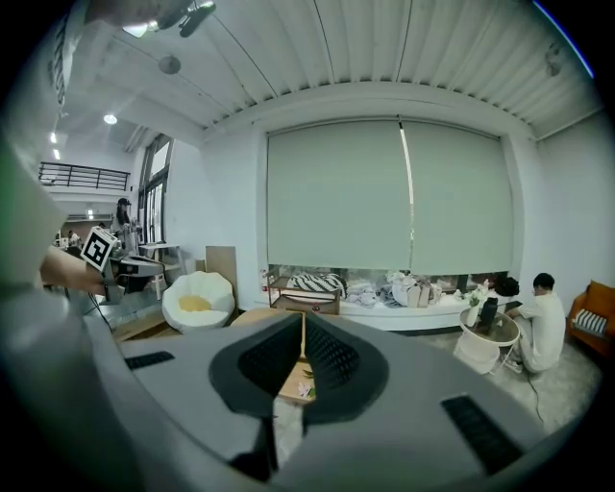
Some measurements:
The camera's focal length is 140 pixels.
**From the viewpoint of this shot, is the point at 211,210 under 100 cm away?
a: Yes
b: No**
b

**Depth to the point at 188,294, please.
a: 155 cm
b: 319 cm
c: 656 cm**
a

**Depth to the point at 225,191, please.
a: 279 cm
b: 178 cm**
b

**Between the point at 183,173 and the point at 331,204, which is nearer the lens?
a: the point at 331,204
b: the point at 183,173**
a

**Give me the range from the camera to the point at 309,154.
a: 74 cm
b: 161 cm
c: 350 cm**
b

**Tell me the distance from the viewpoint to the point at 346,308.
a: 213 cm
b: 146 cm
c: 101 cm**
b

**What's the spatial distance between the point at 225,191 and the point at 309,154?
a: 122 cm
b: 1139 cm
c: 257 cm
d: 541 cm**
a

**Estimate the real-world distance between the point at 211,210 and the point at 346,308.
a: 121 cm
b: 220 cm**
b

